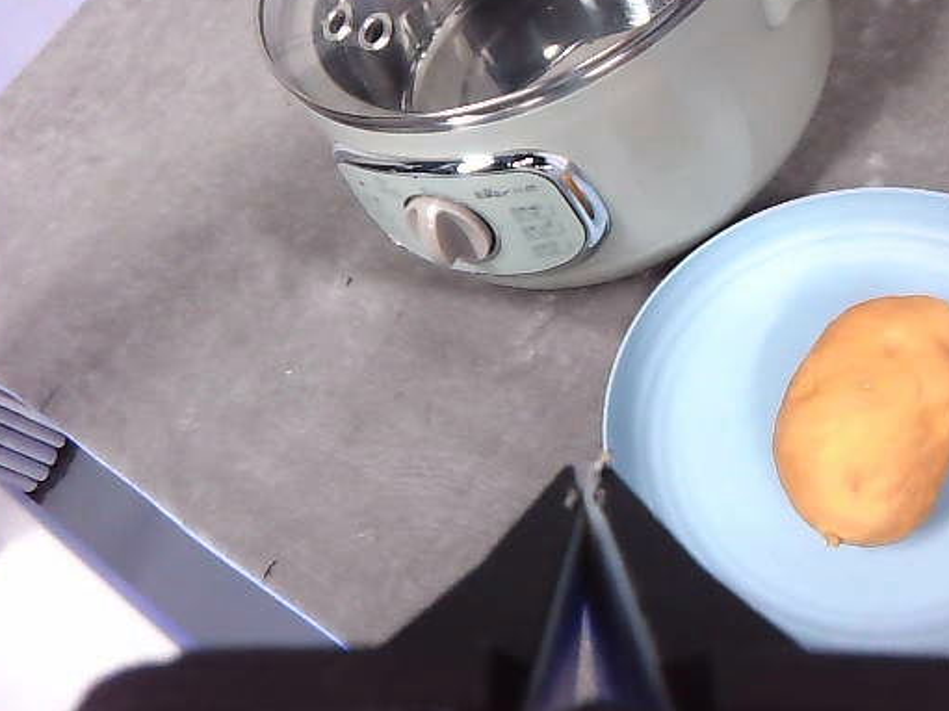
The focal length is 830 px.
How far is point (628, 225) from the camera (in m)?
0.36
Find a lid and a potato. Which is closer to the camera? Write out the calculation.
Lid: pixel (416, 13), depth ~ 44.5 cm
Potato: pixel (871, 426), depth ~ 28.0 cm
Comparison: 28.0 < 44.5
Closer: potato
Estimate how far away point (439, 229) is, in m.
0.35
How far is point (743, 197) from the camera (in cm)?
37.9
